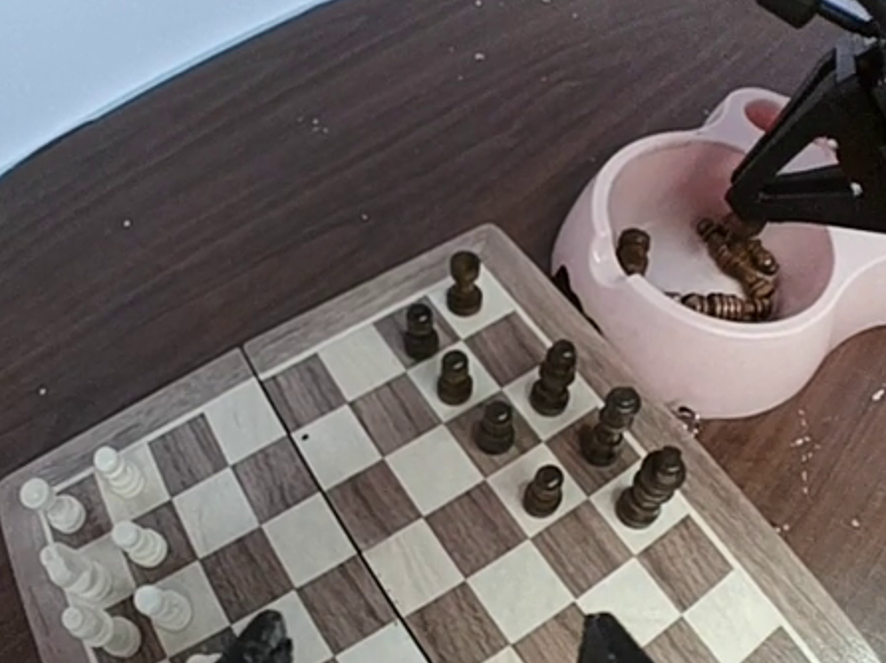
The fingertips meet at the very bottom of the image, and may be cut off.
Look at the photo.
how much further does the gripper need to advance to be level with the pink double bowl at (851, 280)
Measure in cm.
20.0 cm.
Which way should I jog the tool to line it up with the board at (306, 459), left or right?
Left.
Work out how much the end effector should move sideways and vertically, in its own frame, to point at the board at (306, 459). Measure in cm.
Left 5.4 cm, down 8.6 cm.
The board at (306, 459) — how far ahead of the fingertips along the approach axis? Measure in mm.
156 mm.
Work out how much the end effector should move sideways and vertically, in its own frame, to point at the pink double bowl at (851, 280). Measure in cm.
Right 20.3 cm, down 2.2 cm.
